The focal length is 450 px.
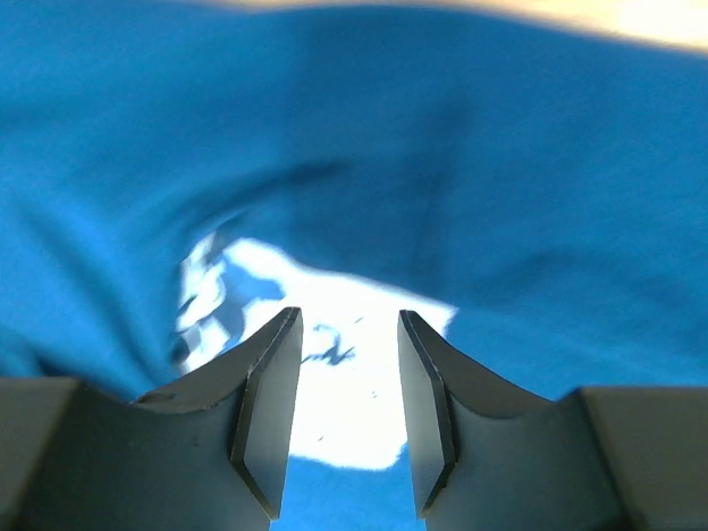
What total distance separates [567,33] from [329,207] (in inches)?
3.43

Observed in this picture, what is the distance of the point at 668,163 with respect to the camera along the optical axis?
0.128 meters

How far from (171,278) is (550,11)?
0.166 metres

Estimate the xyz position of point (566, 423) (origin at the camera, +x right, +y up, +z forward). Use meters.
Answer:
(0.018, -0.013, 0.038)

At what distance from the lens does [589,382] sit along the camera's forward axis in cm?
17.5

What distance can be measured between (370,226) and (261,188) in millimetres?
41

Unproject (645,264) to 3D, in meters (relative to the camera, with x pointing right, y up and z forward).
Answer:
(0.096, 0.000, 0.145)

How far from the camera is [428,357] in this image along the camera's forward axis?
0.318ft

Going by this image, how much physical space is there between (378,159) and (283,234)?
0.155 feet

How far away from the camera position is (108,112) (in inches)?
6.00

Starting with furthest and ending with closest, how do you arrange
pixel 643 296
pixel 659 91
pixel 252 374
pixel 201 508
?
pixel 643 296 → pixel 659 91 → pixel 252 374 → pixel 201 508

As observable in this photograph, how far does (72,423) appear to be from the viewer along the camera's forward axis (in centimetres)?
3.5

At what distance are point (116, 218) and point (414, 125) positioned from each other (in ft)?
0.403

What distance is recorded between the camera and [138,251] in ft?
0.603

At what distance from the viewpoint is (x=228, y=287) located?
186 mm

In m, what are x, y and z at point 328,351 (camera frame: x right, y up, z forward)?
(-0.011, -0.037, 0.194)

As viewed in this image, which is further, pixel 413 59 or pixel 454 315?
pixel 454 315

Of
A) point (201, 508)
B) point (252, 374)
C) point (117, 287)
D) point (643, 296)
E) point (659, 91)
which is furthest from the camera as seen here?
point (117, 287)

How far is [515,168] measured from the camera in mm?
137

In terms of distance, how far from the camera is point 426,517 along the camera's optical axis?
9.0 centimetres

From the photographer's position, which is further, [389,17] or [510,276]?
[510,276]

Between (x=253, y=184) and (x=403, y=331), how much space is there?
2.93 inches

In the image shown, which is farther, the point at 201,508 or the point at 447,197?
the point at 447,197
